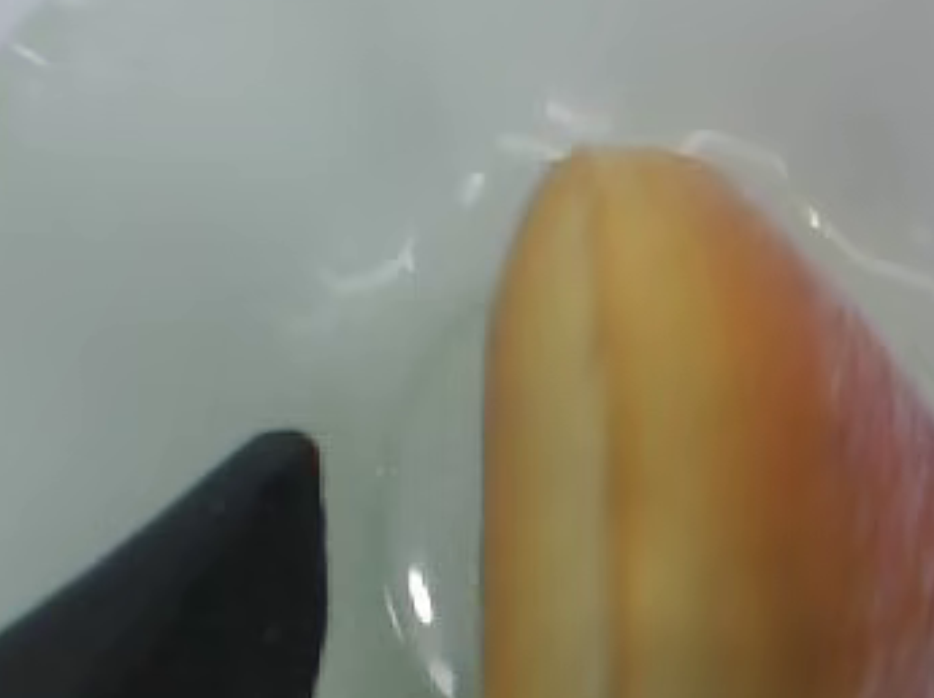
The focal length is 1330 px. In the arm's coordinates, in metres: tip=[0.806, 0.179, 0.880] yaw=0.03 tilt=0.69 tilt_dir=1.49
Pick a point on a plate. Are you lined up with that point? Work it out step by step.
Plate: at (220, 201)
Where the gripper would land if it went straight down: (614, 565)
Gap right in the picture: about -0.067 m
Gap up in the picture: about 0.057 m
Picture right, in the arm's axes = (cos(yaw), sin(yaw)) = (cos(0.03), sin(0.03)) = (1.000, 0.030)
Picture up, in the arm's axes = (-sin(yaw), cos(yaw)) = (-0.030, 1.000)
Move = gap right * picture right + gap up * picture up = -0.067 * (1.000, 0.030) + 0.057 * (-0.030, 1.000) = (-0.069, 0.055) m
Goal = tip + move = (0.806, 0.179) + (-0.069, 0.055) = (0.737, 0.234) m
Distance to move = sqrt((-0.069)^2 + 0.055^2) = 0.088 m
Lined up (within 0.02 m)? 0.088 >= 0.02, so no
